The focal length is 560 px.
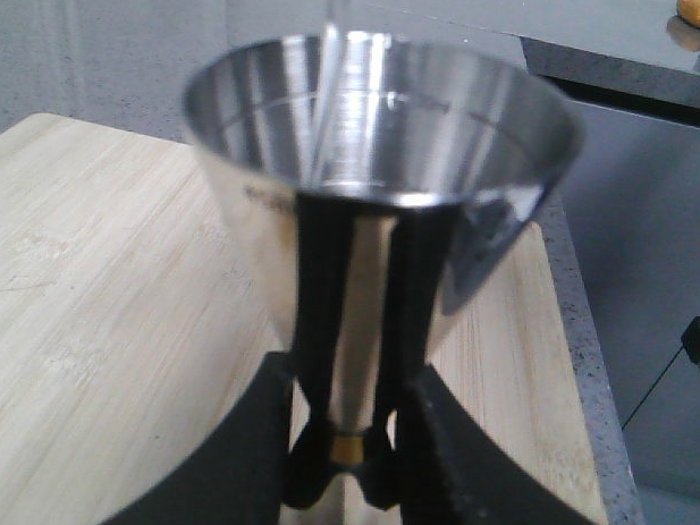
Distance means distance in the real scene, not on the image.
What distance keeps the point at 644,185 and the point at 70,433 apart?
75.5 cm

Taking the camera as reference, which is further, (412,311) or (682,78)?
(682,78)

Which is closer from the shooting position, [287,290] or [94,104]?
[287,290]

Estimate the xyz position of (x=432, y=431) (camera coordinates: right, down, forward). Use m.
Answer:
(0.013, 0.027, 0.090)

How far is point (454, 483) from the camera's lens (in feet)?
0.253

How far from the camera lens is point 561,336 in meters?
0.248

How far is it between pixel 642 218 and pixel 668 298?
0.462 ft

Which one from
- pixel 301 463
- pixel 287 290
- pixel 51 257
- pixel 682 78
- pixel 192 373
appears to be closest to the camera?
pixel 287 290

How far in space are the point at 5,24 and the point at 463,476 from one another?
50.3cm

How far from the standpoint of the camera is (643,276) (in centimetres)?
81.5

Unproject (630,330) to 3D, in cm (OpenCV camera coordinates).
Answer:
(43.0, 10.4, 87.2)

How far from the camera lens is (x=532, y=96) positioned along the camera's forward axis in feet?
0.338

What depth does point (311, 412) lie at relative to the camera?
0.108 m

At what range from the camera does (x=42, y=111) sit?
1.094 feet

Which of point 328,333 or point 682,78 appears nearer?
point 328,333

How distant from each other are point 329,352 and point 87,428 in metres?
0.125

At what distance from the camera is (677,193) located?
0.736 m

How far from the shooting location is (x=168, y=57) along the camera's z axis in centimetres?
43.7

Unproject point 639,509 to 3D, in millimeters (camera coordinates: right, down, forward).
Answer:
(99, 84, 197)

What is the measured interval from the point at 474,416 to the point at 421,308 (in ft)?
0.456

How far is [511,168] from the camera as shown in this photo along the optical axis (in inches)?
4.21

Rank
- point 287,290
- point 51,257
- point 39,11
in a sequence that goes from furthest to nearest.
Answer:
point 39,11, point 51,257, point 287,290

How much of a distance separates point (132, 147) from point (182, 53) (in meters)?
0.171
